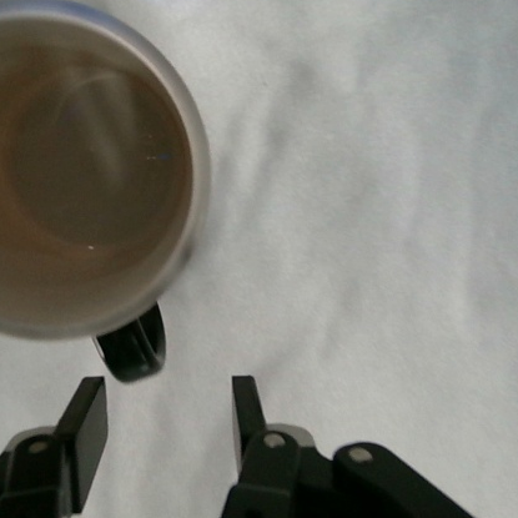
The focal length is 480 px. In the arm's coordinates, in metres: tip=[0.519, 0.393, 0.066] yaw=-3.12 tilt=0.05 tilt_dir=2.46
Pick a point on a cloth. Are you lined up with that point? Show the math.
Cloth: at (390, 76)
Where the gripper would land: (170, 329)
Offset right in the image ≈ 0.101 m
Offset up in the image ≈ 0.115 m
Image right, in the arm's axes = (cos(yaw), sin(yaw)) = (cos(-3.12), sin(-3.12)) = (-1.000, -0.022)
Image up, in the arm's axes = (-sin(yaw), cos(yaw)) = (0.022, -1.000)
Move = offset right × image right + offset up × image up = 0.101 × (-1.000, -0.022) + 0.115 × (0.022, -1.000) = (-0.098, -0.117) m
New position = tip + move = (0.519, 0.393) + (-0.098, -0.117) = (0.421, 0.276) m
Distance to move = √((-0.098)² + (-0.117)²) = 0.153 m
Lined up (within 0.02 m)? 0.153 ≥ 0.02, so no
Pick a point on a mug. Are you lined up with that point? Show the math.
Mug: at (38, 145)
Where the gripper would land: (170, 329)
Offset right in the image ≈ -0.055 m
Offset up in the image ≈ 0.086 m
Image right, in the arm's axes = (cos(yaw), sin(yaw)) = (cos(-3.12), sin(-3.12)) = (-1.000, -0.022)
Image up, in the arm's axes = (-sin(yaw), cos(yaw)) = (0.022, -1.000)
Move = offset right × image right + offset up × image up = -0.055 × (-1.000, -0.022) + 0.086 × (0.022, -1.000) = (0.057, -0.085) m
New position = tip + move = (0.519, 0.393) + (0.057, -0.085) = (0.576, 0.308) m
Distance to move = √(0.057² + (-0.085)²) = 0.102 m
Lined up (within 0.02 m)? 0.102 ≥ 0.02, so no
